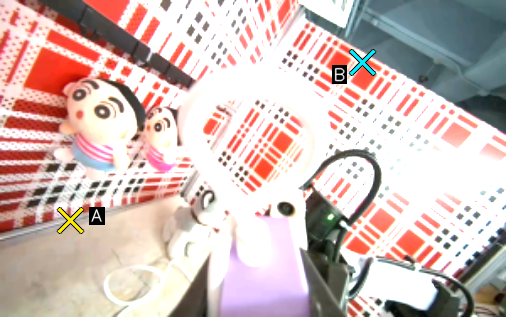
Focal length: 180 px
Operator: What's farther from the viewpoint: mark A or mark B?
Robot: mark B
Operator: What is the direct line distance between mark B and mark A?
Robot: 1.068 metres
